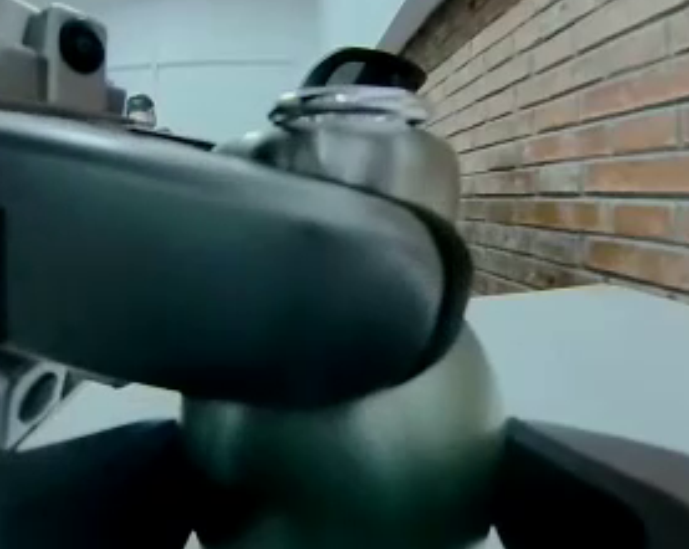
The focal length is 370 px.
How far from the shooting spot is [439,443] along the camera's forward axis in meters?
0.085

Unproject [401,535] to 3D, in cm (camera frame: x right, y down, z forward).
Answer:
(1.4, 6.5, 8.5)

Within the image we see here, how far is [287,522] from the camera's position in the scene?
83 mm

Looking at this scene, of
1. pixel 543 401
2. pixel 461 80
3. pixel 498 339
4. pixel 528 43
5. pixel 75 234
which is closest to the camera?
pixel 75 234

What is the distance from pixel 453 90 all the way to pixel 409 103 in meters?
1.088

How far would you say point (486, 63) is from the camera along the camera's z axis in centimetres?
80.0

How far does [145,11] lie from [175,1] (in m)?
0.316

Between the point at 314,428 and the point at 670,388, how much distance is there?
280mm

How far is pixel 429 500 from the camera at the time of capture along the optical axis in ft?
0.280

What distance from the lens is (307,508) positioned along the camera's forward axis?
0.082 m

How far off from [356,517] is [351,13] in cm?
198.0

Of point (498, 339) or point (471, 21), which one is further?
point (471, 21)

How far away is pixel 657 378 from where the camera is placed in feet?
0.771

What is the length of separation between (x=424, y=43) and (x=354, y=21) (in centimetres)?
59.8

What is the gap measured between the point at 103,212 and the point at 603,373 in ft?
1.065

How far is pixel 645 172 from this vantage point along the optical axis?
427 mm

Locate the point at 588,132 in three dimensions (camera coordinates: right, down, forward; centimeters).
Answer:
(39.9, -22.4, 52.5)

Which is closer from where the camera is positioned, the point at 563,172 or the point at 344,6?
the point at 563,172

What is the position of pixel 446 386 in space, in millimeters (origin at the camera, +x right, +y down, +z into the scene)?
(24, 27, 87)

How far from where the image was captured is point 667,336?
30.1cm

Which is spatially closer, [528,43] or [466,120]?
[528,43]

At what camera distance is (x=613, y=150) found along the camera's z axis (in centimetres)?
47.9

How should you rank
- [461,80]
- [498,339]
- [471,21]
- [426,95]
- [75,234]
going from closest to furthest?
[75,234]
[498,339]
[471,21]
[461,80]
[426,95]
